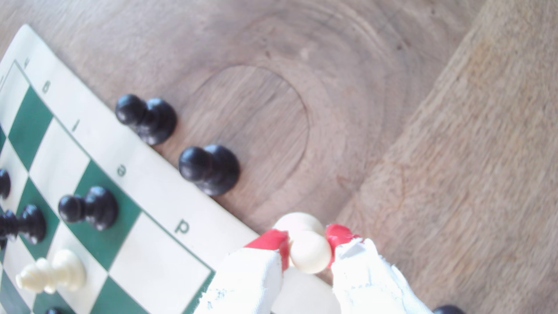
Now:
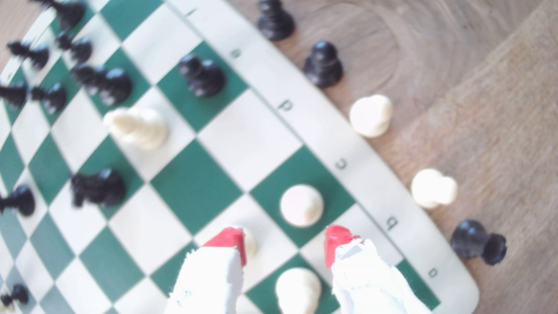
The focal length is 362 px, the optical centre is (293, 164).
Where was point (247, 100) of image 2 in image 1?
[142, 227]
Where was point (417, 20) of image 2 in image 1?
[326, 63]
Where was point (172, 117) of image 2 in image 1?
[83, 253]
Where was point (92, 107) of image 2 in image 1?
[25, 244]
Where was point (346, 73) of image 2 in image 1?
[244, 167]
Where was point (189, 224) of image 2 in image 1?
out of view
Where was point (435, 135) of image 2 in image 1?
[376, 218]
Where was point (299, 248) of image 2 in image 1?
out of view
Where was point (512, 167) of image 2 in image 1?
[493, 221]
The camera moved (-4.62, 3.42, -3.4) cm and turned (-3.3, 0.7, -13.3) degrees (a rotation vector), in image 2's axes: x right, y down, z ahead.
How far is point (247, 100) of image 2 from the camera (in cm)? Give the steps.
Match in image 1: (142, 227)
Lens distortion: too large to triangulate
Depth: about 17.3 cm
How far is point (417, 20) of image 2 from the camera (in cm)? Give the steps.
Match in image 1: (326, 63)
Lens distortion: too large to triangulate
Depth: about 17.1 cm
